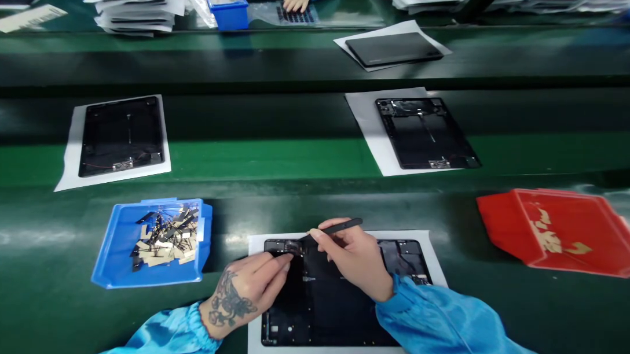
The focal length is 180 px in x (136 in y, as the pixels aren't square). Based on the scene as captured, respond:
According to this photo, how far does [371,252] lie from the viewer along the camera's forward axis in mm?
253

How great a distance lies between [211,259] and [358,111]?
48.6cm

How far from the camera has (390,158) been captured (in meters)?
0.41

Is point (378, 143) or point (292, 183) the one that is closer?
point (292, 183)

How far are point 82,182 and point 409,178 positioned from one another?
62.4 cm

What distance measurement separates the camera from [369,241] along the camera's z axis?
25.7cm

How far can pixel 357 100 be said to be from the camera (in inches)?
17.88

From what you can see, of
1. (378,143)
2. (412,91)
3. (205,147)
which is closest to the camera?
(205,147)

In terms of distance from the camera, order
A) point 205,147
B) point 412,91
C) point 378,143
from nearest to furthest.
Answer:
1. point 205,147
2. point 378,143
3. point 412,91

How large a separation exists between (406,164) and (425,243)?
0.606ft

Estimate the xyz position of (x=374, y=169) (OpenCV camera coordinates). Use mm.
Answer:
(111, -21, 392)

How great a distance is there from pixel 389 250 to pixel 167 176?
421mm

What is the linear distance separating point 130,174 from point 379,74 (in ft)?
3.21

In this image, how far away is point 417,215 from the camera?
370 mm

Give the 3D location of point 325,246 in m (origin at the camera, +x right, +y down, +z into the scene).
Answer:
(0.011, 0.121, 0.263)

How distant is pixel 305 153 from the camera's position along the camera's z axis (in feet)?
1.25

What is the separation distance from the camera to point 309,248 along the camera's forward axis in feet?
0.99

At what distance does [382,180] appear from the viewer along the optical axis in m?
0.38

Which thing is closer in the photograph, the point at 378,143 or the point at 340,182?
the point at 340,182

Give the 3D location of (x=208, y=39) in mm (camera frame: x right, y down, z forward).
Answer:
(-345, -600, 501)

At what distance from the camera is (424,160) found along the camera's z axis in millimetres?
426

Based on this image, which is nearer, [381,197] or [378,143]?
[381,197]

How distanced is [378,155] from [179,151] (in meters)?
0.41
